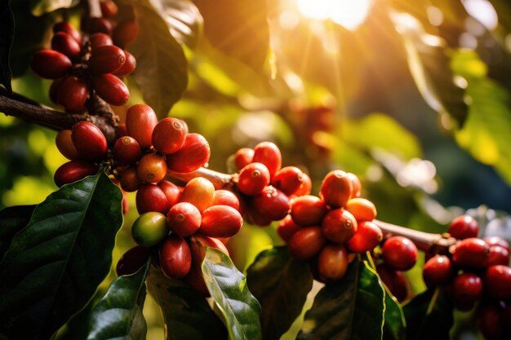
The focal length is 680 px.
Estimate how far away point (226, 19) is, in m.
0.312
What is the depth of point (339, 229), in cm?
25.9
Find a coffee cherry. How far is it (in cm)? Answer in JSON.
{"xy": [175, 257], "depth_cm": 22.9}
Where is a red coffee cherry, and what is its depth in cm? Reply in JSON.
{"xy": [73, 172], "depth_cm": 24.1}
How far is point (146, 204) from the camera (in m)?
0.237
